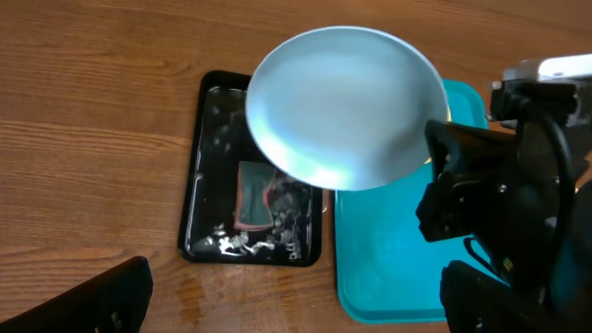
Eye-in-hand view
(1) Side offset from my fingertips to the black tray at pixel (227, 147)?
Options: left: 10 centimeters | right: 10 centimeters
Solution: left: 10 centimeters
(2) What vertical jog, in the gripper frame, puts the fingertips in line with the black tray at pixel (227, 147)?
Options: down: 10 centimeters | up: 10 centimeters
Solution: down: 10 centimeters
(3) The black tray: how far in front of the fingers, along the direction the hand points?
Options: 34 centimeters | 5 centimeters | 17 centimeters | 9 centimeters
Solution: 34 centimeters
